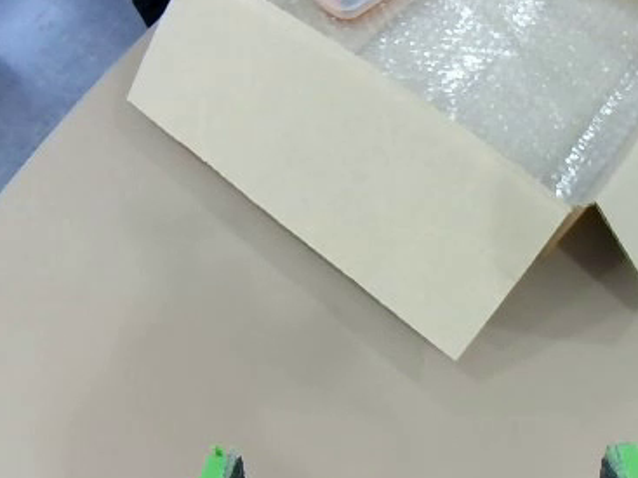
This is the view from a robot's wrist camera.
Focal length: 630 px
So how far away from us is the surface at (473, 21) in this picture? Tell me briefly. It's roughly 507 mm from the lens.
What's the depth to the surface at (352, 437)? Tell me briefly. Estimated at 429 mm.
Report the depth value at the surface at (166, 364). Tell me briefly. About 461 mm from the camera.
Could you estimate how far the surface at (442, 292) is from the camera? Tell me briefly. Maybe 404 mm.
